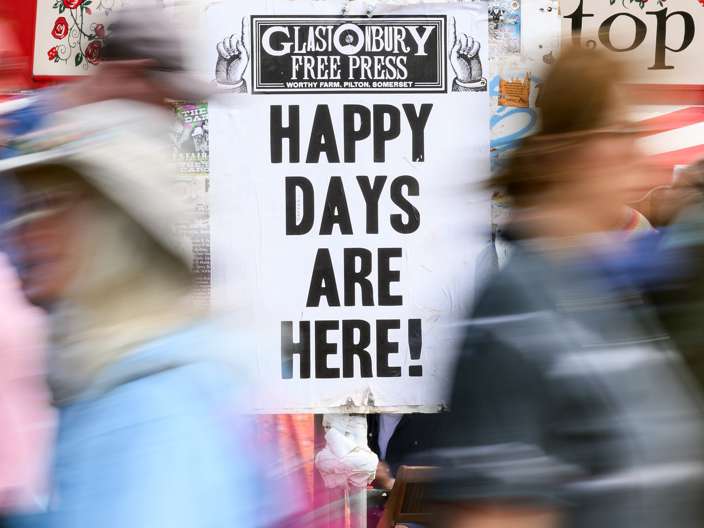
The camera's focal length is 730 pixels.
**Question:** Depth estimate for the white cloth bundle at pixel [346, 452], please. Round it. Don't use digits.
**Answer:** One hundred forty-two centimetres

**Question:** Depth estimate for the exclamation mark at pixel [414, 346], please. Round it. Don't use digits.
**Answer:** One hundred forty-two centimetres

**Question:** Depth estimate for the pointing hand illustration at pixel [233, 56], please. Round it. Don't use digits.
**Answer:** One hundred forty-one centimetres

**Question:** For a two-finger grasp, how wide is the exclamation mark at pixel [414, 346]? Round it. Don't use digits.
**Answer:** Three centimetres

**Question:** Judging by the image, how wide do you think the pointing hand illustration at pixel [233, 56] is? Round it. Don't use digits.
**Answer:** Six centimetres

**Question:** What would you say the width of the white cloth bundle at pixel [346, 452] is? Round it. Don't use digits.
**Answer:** Eleven centimetres

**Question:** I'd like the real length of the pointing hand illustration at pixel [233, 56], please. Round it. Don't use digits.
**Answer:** Fourteen centimetres

